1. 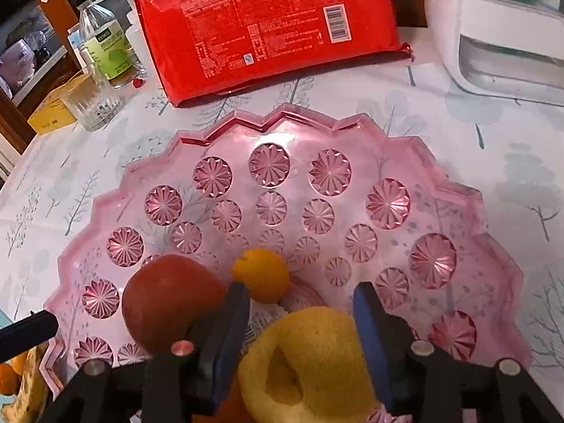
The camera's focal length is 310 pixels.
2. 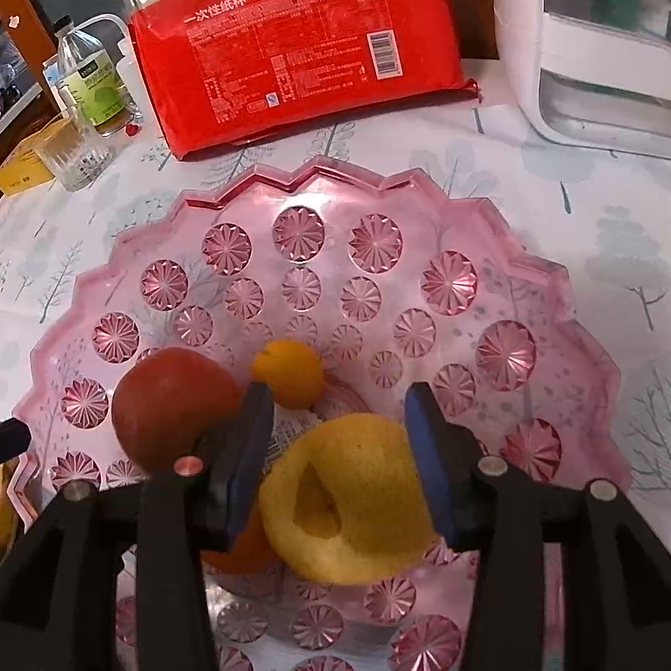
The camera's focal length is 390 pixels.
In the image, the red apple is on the left.
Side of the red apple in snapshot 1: left.
